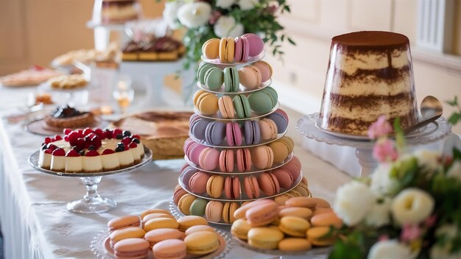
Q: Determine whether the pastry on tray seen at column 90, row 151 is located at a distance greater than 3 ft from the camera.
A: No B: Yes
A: B
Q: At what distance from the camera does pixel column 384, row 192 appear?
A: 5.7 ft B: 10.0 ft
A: A
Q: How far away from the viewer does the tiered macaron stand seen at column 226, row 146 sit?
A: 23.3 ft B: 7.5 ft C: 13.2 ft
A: B
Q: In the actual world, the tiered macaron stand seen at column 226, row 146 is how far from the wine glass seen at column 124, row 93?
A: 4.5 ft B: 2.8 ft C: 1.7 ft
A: A
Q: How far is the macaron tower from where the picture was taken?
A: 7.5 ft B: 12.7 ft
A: A
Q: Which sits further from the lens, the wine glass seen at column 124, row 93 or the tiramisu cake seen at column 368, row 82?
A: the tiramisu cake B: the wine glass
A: B
